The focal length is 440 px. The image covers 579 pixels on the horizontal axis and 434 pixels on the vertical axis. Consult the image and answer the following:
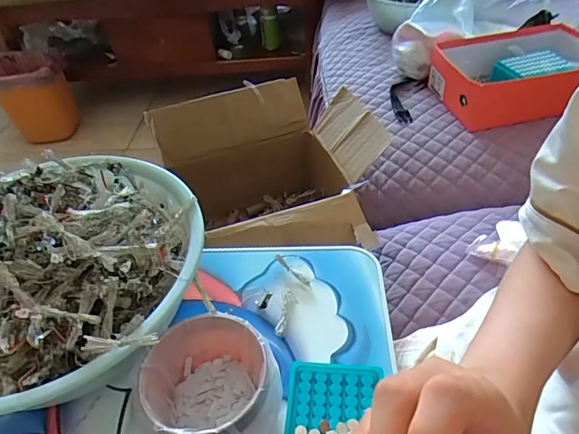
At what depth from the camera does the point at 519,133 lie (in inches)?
31.82

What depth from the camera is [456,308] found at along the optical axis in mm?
601

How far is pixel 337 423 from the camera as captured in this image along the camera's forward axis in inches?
16.61

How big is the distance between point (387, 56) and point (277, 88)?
0.41 meters

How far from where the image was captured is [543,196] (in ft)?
1.03

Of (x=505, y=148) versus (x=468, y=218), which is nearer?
(x=468, y=218)

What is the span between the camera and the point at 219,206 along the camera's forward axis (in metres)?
0.84

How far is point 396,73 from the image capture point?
98.5 cm

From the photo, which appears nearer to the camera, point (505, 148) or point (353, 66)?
point (505, 148)

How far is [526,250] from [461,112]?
0.52 metres

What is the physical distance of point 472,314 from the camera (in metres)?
0.51

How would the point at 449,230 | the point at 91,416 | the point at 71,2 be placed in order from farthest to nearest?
the point at 71,2 > the point at 449,230 > the point at 91,416

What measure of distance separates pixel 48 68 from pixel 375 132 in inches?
52.67

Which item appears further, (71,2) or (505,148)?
(71,2)

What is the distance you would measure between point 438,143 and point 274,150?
11.86 inches

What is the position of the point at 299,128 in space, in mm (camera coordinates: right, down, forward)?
(17, -157, 782)

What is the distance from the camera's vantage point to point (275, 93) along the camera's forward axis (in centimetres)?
75.2

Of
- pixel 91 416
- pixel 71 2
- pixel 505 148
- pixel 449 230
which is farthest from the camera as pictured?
pixel 71 2

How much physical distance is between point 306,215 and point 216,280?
0.527 feet

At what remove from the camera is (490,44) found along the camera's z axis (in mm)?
885

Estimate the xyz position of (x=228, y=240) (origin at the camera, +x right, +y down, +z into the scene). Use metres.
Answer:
(-0.084, 0.033, 0.619)

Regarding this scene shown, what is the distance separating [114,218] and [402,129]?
1.861ft

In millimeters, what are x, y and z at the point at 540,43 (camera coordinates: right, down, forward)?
(496, -343, 869)
